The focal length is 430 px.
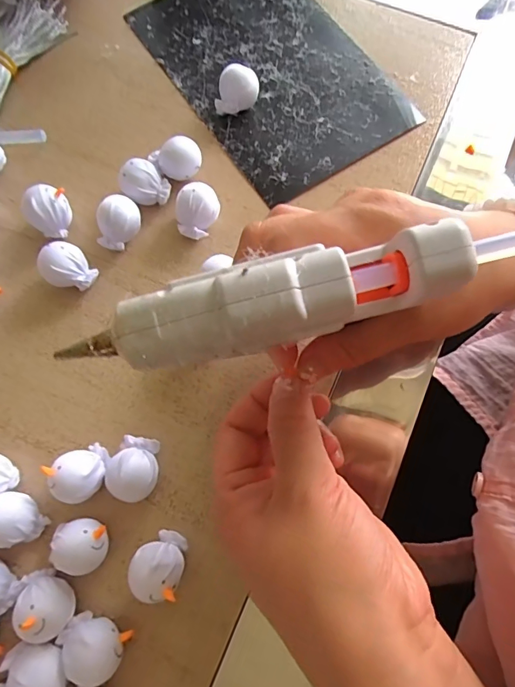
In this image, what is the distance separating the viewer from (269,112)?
300mm

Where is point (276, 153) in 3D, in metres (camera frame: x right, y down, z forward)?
(0.013, -0.128, 0.288)

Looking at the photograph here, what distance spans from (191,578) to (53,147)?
286mm

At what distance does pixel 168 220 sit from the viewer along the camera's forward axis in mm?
275

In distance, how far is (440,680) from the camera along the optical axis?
13.9 centimetres

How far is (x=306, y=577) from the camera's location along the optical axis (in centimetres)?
13.6

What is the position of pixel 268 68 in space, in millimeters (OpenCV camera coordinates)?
(8, -199, 309)

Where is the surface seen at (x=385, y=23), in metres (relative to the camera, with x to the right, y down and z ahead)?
(0.096, -0.239, 0.319)

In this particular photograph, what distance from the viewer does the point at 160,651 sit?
0.212 m

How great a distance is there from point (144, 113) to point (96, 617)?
0.312 meters

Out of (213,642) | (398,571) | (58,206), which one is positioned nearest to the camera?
(398,571)

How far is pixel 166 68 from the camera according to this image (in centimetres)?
31.1

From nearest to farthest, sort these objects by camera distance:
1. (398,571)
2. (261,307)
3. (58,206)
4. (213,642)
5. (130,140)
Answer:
(261,307) < (398,571) < (213,642) < (58,206) < (130,140)

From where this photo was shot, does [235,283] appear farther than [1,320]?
No

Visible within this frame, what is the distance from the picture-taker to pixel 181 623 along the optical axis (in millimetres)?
215

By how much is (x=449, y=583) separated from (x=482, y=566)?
76 millimetres

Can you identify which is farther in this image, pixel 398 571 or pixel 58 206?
pixel 58 206

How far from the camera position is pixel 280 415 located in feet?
0.561

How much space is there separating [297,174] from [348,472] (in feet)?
1.053

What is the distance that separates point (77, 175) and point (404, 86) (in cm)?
23.6

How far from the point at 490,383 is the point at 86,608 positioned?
0.928 feet

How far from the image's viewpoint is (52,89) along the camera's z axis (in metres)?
0.308

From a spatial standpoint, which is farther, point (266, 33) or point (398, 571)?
point (266, 33)
